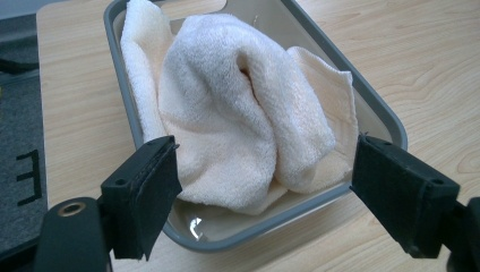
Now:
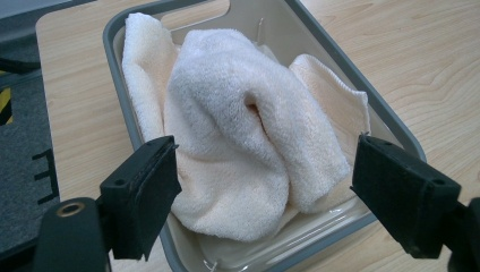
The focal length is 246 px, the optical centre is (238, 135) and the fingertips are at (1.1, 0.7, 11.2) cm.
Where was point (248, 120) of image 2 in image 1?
[239, 79]
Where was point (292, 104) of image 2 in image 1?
[281, 70]
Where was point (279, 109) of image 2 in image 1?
[268, 70]
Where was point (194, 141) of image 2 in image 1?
[186, 108]
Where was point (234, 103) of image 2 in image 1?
[227, 60]
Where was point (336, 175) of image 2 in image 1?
[322, 146]
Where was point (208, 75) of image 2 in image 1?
[204, 39]
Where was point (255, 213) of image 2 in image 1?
[242, 180]
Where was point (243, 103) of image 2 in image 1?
[236, 62]
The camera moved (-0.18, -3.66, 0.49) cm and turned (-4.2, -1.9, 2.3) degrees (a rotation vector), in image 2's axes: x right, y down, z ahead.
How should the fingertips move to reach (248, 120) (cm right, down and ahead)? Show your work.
Same point in image 1: (239, 79)
Lens distortion: small
With the camera's turn undone = (239, 79) rotated by (4.2, 1.9, -2.3) degrees = (245, 59)
Parallax in y = 59 − 120 = -61 px
Pixels from centre = 59 − 135 = -76 px
Depth = (focal length × move down − pixels from centre × move ahead) / parallax = (246 × (-3.66) − (-76) × 0.49) / (-61) = (-900.36 − (-37.24)) / (-61) = -863.12 / (-61) = 14.1 cm
Right of the camera = (x − centre x) × depth / focal length = (248 − 238) × 14.1 / 246 = 0.6 cm
Down from the camera = (y − centre y) × depth / focal length = (120 − 135) × 14.1 / 246 = -0.9 cm
Offset = (right, down, depth) − fingertips = (0.6, -0.9, 14.1) − (1.1, 0.7, 11.2) = (-0.5, -1.6, 2.9) cm
Between the fingers? no
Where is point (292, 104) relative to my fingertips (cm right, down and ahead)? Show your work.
Same point in image 1: (281, 70)
Lens distortion: small
With the camera's turn undone = (281, 70) rotated by (4.2, 1.9, -2.3) degrees = (287, 48)
Parallax in y = 48 − 104 = -56 px
Pixels from centre = 48 − 135 = -87 px
Depth = (focal length × move down − pixels from centre × move ahead) / parallax = (246 × (-3.66) − (-87) × 0.49) / (-56) = (-900.36 − (-42.63)) / (-56) = -857.73 / (-56) = 15.3 cm
Right of the camera = (x − centre x) × depth / focal length = (292 − 238) × 15.3 / 246 = 3.4 cm
Down from the camera = (y − centre y) × depth / focal length = (104 − 135) × 15.3 / 246 = -1.9 cm
Offset = (right, down, depth) − fingertips = (3.4, -1.9, 15.3) − (1.1, 0.7, 11.2) = (2.3, -2.6, 4.1) cm
Between the fingers? no
